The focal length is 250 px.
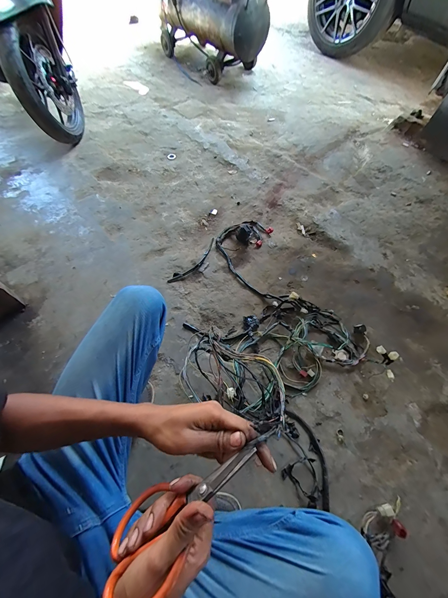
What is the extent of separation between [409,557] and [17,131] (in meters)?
2.377

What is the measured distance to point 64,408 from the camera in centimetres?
35.8

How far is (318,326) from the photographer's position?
88.2 centimetres

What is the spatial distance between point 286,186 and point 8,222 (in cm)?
126.7

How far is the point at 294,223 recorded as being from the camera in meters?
1.144

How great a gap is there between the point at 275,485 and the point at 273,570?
349 mm

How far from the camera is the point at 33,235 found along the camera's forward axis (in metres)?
1.040

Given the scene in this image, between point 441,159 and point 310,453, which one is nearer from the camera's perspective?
point 310,453

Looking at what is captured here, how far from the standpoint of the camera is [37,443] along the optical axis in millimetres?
362

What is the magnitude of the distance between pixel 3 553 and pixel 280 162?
5.263 feet

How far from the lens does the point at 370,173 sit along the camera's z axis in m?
1.310

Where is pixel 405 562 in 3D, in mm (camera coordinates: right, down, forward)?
(420, 607, 576)

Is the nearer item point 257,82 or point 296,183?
point 296,183

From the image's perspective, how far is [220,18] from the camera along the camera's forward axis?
4.881 ft

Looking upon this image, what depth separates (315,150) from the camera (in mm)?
1439

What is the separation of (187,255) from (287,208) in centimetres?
53.6

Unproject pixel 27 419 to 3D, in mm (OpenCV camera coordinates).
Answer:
(-275, 169, 349)

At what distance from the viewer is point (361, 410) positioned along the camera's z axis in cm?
74.4

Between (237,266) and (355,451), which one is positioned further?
(237,266)

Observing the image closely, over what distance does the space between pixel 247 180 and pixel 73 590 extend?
1379mm

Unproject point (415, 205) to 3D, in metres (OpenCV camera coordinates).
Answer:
(0.908, -0.442, 1.185)

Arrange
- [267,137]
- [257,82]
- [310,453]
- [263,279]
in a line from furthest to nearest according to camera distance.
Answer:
[257,82]
[267,137]
[263,279]
[310,453]

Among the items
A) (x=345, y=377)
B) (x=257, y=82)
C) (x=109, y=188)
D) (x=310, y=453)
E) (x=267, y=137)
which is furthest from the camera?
(x=257, y=82)
